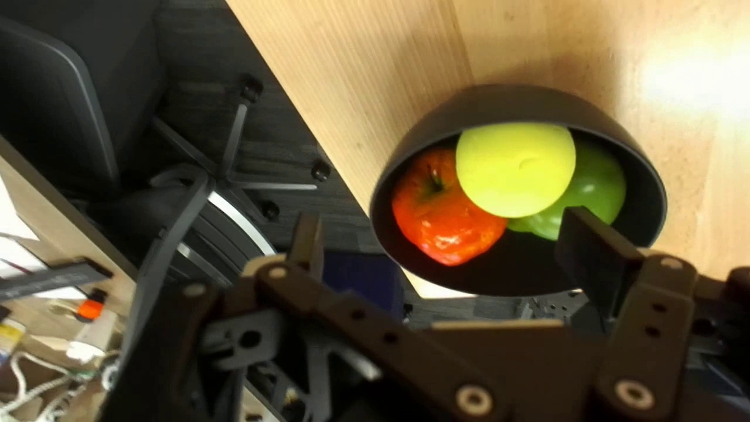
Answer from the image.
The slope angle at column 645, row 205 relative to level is 71°.
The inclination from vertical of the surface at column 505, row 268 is 33°.
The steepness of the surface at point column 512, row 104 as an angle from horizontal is 73°.
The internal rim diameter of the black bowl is 16.7 cm.
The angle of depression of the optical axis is 38°.
